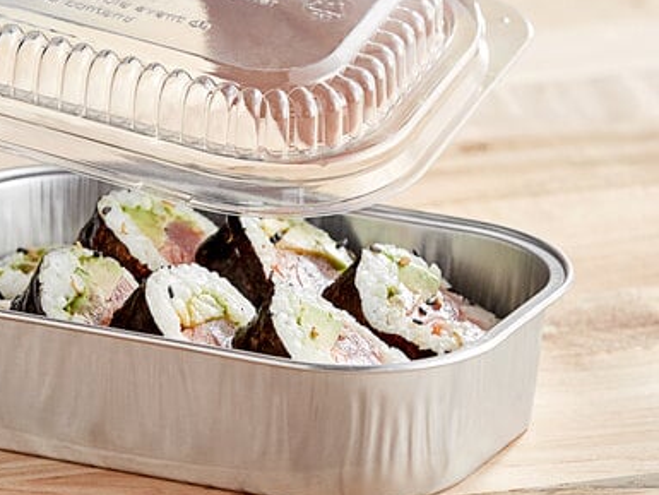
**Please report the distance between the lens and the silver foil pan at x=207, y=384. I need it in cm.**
63.7 cm

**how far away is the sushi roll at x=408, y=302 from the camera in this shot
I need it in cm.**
66.9 cm

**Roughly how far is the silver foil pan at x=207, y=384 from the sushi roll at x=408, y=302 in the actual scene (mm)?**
61 mm

